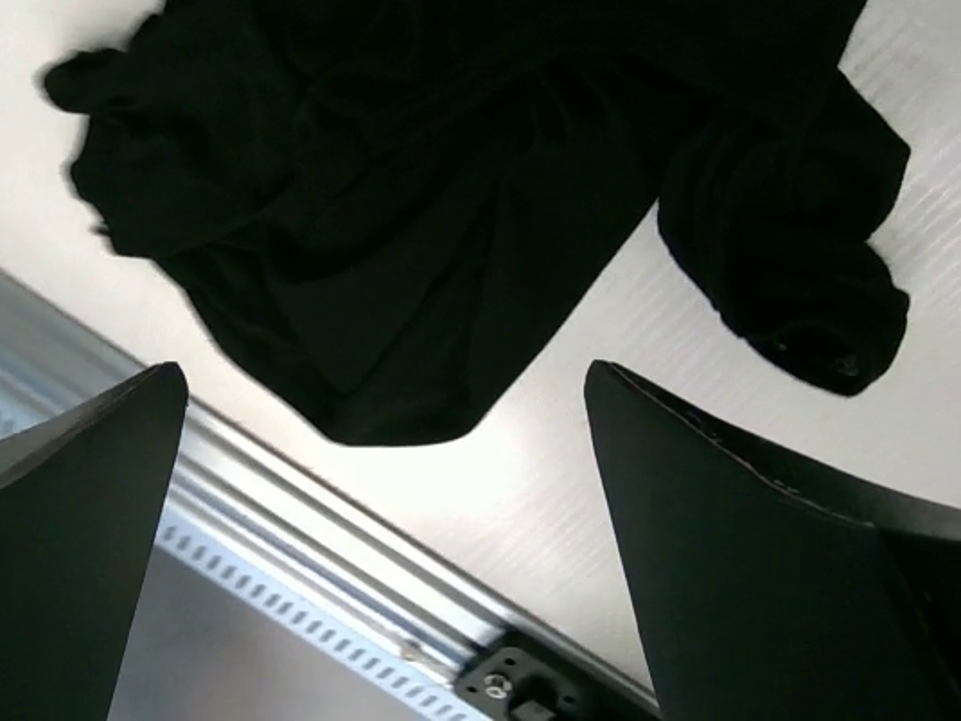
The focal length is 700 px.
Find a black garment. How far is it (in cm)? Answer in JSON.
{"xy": [383, 171], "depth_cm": 22.8}
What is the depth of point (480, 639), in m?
0.405
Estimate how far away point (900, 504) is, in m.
0.077
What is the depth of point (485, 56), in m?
0.209
